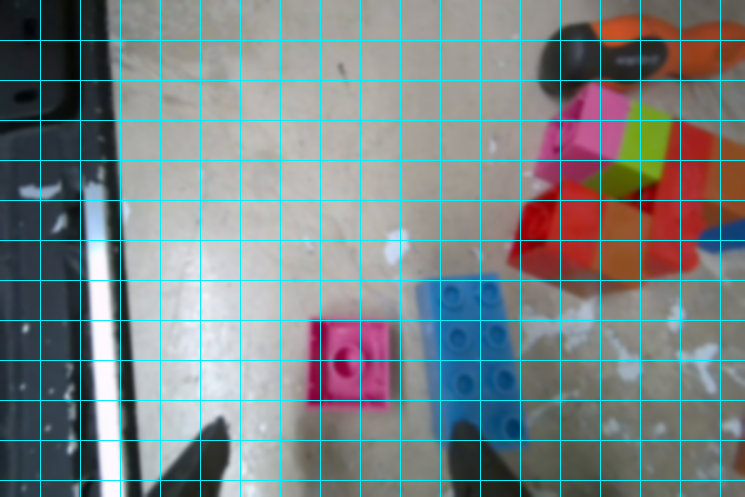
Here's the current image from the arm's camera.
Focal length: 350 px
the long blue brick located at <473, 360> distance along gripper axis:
4.3cm
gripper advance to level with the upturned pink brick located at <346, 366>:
4.1cm
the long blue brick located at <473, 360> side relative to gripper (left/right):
Right
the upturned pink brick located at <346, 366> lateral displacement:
Right: 0.3cm
